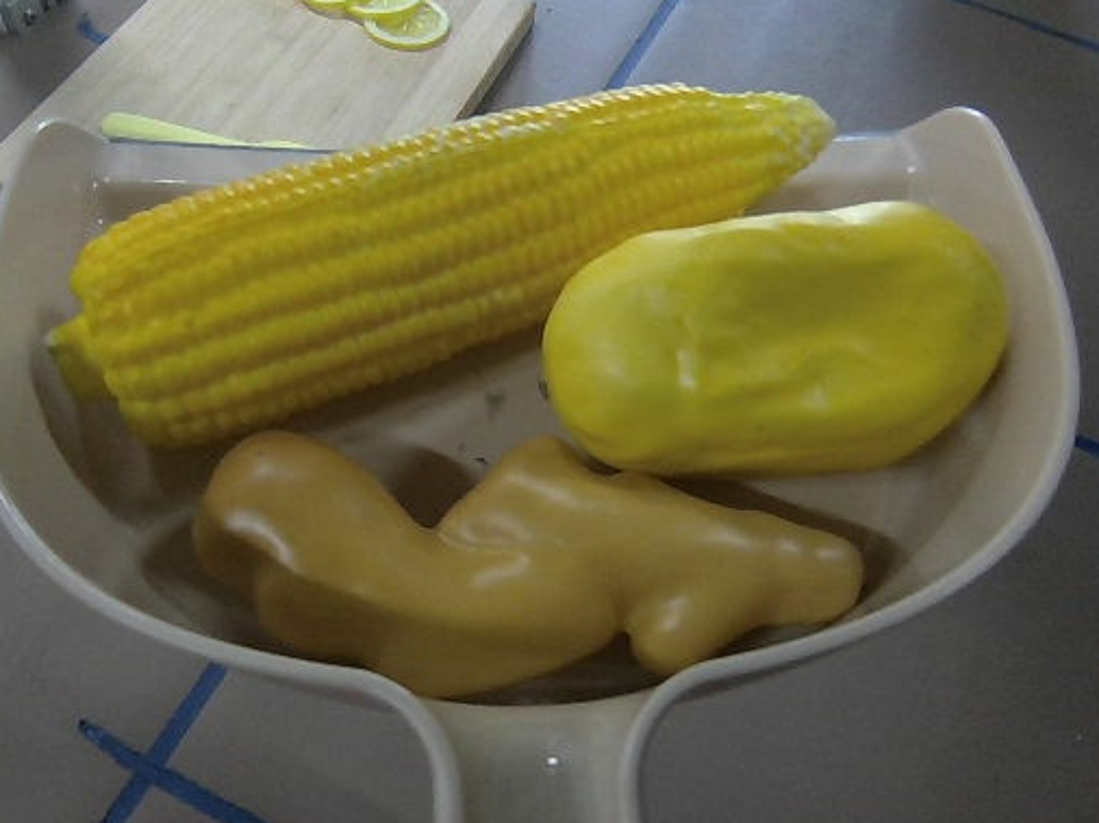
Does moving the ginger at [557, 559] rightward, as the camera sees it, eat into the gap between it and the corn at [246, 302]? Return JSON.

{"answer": "no"}

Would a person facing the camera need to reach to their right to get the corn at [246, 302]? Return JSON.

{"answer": "yes"}

